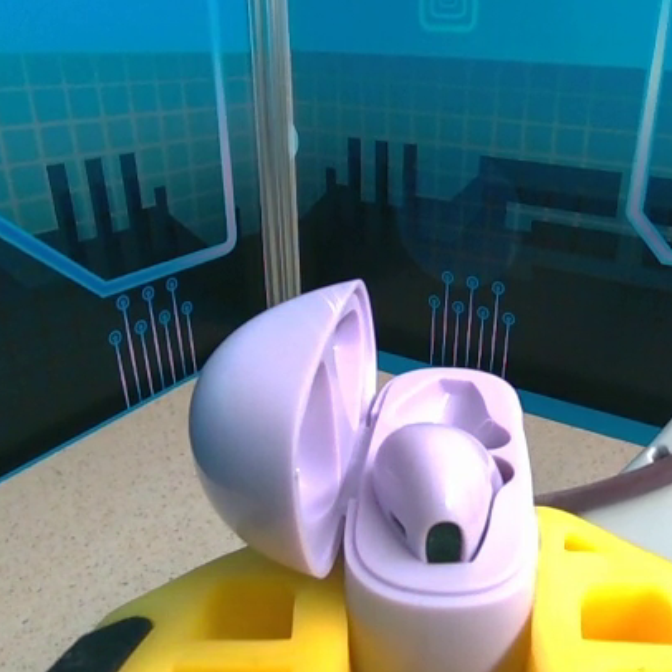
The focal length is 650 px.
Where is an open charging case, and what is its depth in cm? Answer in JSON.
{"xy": [449, 571], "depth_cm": 5.9}
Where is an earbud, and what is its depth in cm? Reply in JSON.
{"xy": [436, 489], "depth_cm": 6.0}
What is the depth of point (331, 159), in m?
0.893
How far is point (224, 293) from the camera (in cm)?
91.2
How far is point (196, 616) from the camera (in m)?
0.062
